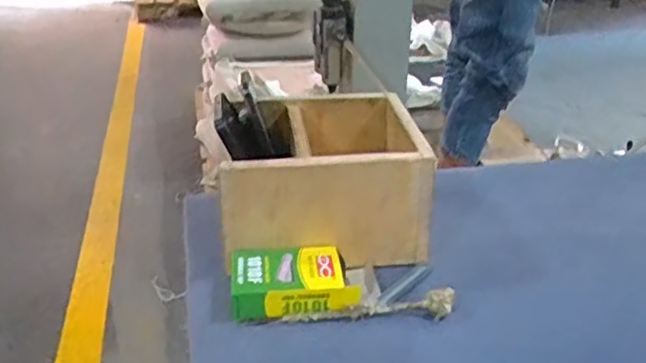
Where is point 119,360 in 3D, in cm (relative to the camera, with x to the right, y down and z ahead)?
(-49.9, 44.0, 165.0)

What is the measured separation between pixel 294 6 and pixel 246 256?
75.67 inches

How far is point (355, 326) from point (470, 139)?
3.513ft

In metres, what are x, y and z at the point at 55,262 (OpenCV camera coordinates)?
(-0.814, 0.247, 2.047)

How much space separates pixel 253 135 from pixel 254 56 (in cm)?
178.1

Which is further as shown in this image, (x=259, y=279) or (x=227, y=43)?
(x=227, y=43)

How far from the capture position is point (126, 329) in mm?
1744

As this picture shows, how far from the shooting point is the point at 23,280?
1.98 metres

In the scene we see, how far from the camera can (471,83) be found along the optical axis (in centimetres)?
148.7

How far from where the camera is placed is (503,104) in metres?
1.44

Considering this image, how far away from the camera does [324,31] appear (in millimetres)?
1342

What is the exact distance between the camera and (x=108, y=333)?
171.8 cm

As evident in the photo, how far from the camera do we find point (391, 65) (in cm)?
147.3

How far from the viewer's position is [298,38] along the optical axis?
2.50 meters

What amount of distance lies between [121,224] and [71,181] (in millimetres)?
362

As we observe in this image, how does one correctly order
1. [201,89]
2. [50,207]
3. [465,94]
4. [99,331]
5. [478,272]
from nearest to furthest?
[478,272] → [465,94] → [99,331] → [50,207] → [201,89]

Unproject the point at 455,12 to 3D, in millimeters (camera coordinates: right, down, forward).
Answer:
(310, -394, 1566)

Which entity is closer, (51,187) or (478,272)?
(478,272)

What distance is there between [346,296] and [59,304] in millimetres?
1430

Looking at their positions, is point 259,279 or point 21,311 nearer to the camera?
point 259,279

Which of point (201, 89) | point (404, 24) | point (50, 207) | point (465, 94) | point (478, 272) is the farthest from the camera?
point (201, 89)

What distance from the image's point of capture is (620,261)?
873 mm

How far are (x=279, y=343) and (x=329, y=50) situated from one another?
845 millimetres
